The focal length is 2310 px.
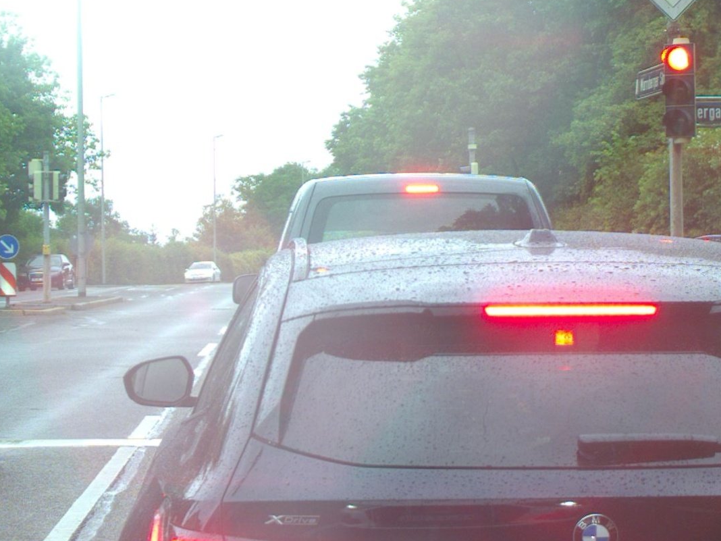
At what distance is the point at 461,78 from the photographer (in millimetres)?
65581

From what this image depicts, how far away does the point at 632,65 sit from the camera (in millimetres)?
65998

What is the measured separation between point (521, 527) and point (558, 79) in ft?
199

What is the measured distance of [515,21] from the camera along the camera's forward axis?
65.8m

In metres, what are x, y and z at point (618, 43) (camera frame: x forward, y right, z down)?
(63.62, 7.10, -6.21)

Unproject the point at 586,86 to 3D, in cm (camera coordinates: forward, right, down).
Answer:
(7057, 692, -556)

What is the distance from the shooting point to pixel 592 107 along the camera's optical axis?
6622 centimetres

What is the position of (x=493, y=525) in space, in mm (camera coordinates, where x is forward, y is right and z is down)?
(4181, 241, 456)

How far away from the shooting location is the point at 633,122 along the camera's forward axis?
191 feet

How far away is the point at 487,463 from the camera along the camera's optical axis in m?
4.19

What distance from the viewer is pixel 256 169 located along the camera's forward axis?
11720 mm

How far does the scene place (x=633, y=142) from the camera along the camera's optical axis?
5572 cm

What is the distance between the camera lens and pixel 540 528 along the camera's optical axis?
420 centimetres
